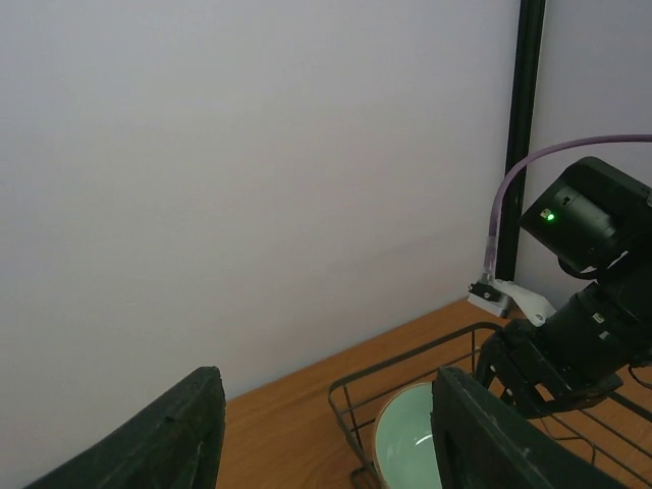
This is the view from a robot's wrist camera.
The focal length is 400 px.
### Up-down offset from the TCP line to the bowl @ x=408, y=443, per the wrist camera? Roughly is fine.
Down: 10 inches

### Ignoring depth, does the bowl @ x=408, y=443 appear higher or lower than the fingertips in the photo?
Lower

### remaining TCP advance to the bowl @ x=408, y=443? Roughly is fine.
7 inches

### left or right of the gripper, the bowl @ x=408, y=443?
Right

